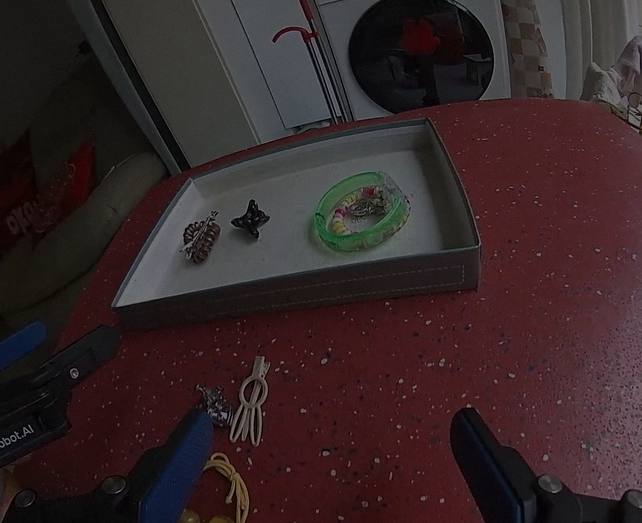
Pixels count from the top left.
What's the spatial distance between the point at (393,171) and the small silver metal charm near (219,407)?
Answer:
A straight line from the point at (393,171) to the small silver metal charm near (219,407) would be 261 mm long.
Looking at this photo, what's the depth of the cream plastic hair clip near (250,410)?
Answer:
In camera coordinates, the cream plastic hair clip near (250,410) has a depth of 190 mm.
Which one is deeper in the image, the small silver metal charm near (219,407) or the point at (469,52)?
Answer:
As for the point at (469,52) and the small silver metal charm near (219,407), the farther away is the point at (469,52).
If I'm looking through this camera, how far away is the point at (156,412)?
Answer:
The estimated depth of the point at (156,412) from the camera is 213 mm.
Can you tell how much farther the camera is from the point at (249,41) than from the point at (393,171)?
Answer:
The depth offset of the point at (249,41) relative to the point at (393,171) is 723 mm.
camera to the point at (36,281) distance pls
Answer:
In camera coordinates, the point at (36,281) has a depth of 960 mm.
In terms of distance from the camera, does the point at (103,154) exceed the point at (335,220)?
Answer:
yes
